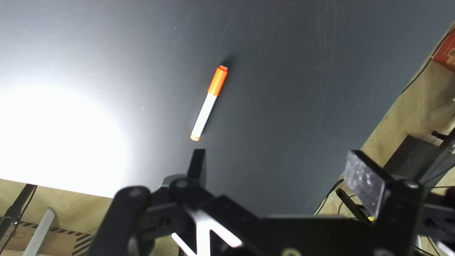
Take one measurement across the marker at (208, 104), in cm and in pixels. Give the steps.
Actual size ≈ 14.0 cm
Edges: (194, 140), (224, 66)
Size in the image = sqrt((224 - 194)^2 + (140 - 66)^2) = 80 px
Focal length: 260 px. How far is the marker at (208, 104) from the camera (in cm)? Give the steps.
Distance from the camera = focal length * actual size / size in the image = 260 * 14.0 / 80 = 45.5 cm
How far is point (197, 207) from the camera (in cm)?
9.5
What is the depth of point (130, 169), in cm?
48.2
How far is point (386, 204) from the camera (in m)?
0.094
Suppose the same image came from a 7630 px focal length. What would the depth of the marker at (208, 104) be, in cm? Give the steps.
Distance from the camera = focal length * actual size / size in the image = 7630 * 14.0 / 80 = 1335.2 cm
